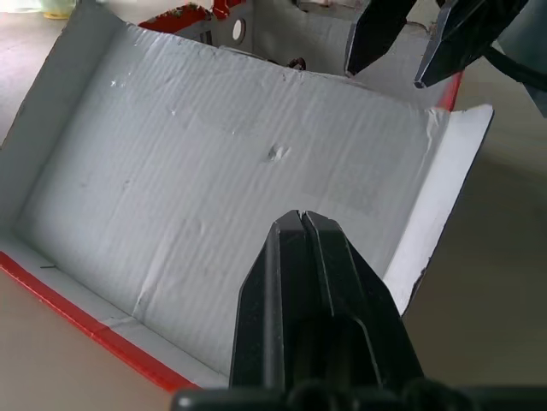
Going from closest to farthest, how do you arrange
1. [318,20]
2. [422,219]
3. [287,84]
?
1. [422,219]
2. [287,84]
3. [318,20]

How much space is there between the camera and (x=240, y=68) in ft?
0.502

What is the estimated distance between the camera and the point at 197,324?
0.423 ft

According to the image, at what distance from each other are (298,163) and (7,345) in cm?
16.3

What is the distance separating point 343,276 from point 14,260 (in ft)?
0.491

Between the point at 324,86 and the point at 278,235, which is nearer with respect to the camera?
the point at 278,235

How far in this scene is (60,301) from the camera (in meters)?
0.128

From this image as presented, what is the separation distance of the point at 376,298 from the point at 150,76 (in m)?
0.153

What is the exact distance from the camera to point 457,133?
120 mm

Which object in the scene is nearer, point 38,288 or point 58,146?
point 38,288

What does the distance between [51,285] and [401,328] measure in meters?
0.138

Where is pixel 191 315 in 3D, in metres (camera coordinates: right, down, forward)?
(-0.032, 0.042, 0.130)

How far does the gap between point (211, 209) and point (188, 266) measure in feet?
0.081

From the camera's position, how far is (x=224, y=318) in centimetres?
12.7

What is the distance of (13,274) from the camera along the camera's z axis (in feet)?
0.443

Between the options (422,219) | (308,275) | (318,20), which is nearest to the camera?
(308,275)

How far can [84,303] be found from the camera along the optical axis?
0.436 ft

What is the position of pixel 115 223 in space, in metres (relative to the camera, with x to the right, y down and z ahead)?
(-0.070, 0.007, 0.149)

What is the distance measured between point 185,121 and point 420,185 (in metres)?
0.103

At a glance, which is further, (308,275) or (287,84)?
(287,84)

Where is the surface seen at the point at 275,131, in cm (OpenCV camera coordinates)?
(0.1, -3.1, 14.1)

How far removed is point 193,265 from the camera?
0.440 feet

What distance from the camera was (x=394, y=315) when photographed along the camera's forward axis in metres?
0.061
